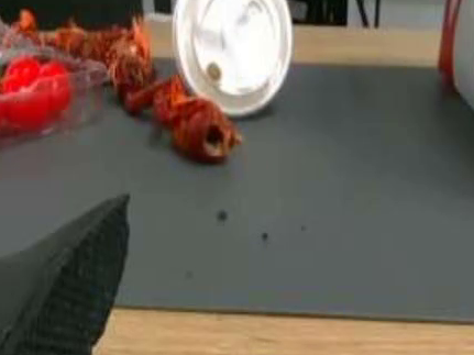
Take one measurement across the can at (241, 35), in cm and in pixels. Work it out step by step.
Physical size ≈ 8.9 cm
Opposite edges: (173, 35), (291, 35)
Apparent size = 291 − 173 = 118 px
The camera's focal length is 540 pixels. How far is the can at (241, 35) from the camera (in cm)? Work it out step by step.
Distance from the camera = focal length × physical size / apparent size = 540 × 8.9 / 118 = 40.7 cm
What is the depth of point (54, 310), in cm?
9.0
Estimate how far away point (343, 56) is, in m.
0.615
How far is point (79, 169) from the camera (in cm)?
32.6
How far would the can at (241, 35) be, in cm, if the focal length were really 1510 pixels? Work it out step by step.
Distance from the camera = focal length × physical size / apparent size = 1510 × 8.9 / 118 = 113.9 cm
